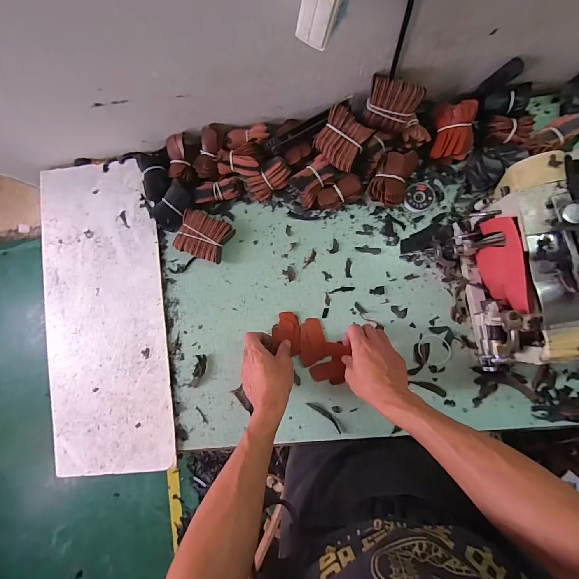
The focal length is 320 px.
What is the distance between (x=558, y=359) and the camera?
38.3 cm

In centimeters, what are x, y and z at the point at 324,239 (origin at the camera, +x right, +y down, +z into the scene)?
(6.1, -8.7, 55.6)

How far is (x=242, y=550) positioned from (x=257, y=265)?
0.390 m

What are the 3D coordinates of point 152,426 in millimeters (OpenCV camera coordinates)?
(-237, 236, 550)

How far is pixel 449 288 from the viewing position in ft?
1.732

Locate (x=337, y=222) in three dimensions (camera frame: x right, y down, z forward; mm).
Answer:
(83, -117, 556)

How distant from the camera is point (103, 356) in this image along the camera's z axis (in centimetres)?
56.6

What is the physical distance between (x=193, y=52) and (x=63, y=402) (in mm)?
590

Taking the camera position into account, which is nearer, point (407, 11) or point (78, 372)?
point (407, 11)

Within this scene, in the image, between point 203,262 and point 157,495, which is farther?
point 157,495

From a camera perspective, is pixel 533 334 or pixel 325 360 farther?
pixel 325 360

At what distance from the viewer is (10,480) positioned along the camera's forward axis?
1.380m

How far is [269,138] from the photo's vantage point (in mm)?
535

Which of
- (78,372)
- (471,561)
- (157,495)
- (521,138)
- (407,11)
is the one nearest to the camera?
(471,561)

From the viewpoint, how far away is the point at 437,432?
35.5cm

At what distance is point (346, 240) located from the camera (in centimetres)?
55.2

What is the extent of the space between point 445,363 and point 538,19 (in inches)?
18.78

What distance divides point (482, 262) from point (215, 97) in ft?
1.561

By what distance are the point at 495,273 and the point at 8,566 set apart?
2012 millimetres

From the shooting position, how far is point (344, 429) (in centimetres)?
52.6

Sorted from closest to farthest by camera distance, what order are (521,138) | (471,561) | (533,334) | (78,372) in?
(471,561) < (533,334) < (521,138) < (78,372)

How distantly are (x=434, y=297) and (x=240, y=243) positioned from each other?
345 millimetres

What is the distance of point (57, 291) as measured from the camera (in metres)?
0.579
